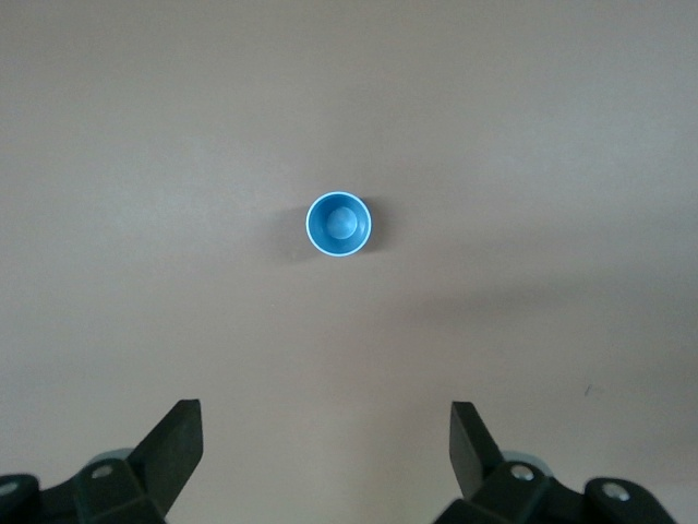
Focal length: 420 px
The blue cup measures 3 inches across.
